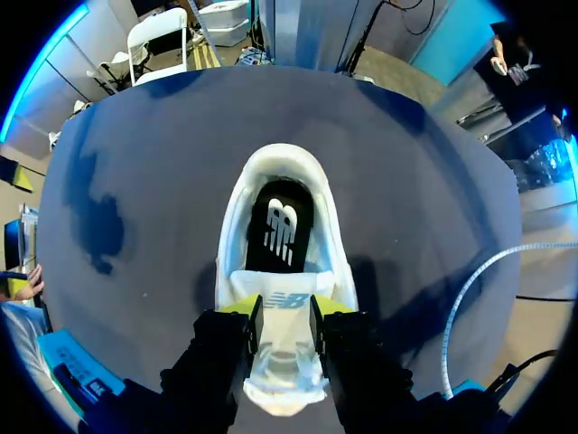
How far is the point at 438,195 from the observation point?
0.778 ft

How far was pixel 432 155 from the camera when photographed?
24.6 centimetres

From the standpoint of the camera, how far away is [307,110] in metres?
0.244

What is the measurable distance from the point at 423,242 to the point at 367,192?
117 millimetres

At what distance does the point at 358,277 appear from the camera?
217mm

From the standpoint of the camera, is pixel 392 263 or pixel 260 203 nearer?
pixel 260 203

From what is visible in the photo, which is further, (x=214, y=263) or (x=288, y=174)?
(x=214, y=263)

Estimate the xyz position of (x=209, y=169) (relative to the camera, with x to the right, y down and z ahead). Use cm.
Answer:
(-10.2, -6.7, 22.8)

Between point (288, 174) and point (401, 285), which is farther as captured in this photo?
point (401, 285)

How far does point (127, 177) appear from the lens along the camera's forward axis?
0.729 ft

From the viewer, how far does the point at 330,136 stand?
0.787 feet

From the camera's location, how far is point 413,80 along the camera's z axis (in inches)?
48.32

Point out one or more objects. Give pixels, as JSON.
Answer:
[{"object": "white tongue", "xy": [284, 317]}, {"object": "dark insole", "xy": [279, 227]}]

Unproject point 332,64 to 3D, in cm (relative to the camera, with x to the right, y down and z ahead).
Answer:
(16.1, -55.4, 49.3)

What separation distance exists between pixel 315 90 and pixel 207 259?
0.961 ft

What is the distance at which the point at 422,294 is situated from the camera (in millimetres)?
216

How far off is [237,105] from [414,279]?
14.29 inches

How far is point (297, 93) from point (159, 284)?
13.46 inches
